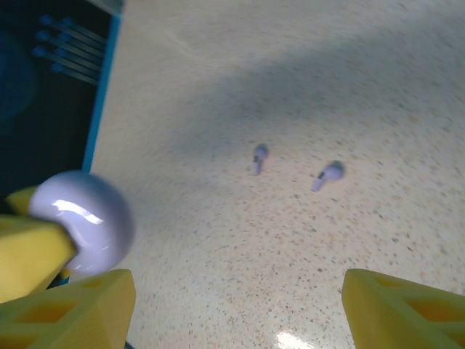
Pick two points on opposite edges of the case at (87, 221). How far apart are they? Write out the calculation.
True span ≈ 4.6 cm
Edges: (55, 175), (117, 263)
Span in pixels = sqrt((117 - 55)^2 + (263 - 175)^2) = 108 px
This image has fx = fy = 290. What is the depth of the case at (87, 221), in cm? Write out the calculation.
Distance = focal length * true span / span in pixels = 290 * 4.6 / 108 = 12.4 cm
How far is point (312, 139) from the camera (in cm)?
29.1
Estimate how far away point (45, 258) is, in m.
0.12
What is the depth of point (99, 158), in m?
0.62
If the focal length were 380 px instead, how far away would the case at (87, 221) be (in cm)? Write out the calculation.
Distance = focal length * true span / span in pixels = 380 * 4.6 / 108 = 16.2 cm
